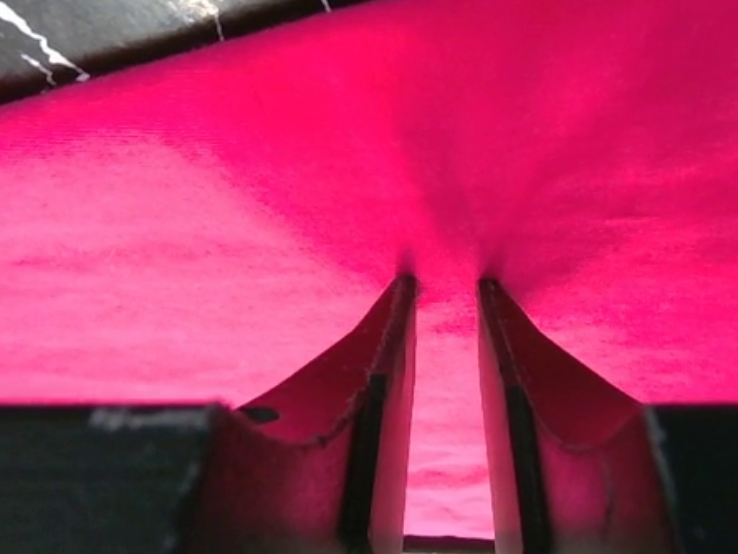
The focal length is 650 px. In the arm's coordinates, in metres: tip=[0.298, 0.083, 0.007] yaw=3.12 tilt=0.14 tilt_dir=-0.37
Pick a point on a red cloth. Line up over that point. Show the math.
Red cloth: at (699, 138)
Where the gripper would land: (445, 291)
Offset right in the picture ~ 0.042 m
Offset up in the picture ~ 0.054 m
Picture right, in the arm's axes = (cos(yaw), sin(yaw)) = (cos(3.12), sin(3.12)) = (-1.000, 0.022)
Picture up, in the arm's axes = (-sin(yaw), cos(yaw)) = (-0.022, -1.000)
Move = offset right * picture right + offset up * picture up = 0.042 * (-1.000, 0.022) + 0.054 * (-0.022, -1.000) = (-0.043, -0.053) m
Target = tip + move = (0.298, 0.083) + (-0.043, -0.053) = (0.255, 0.030) m
Distance to move = sqrt((-0.043)**2 + (-0.053)**2) = 0.068 m
Lined up before moving (within 0.02 m)? 0.068 >= 0.02, so no
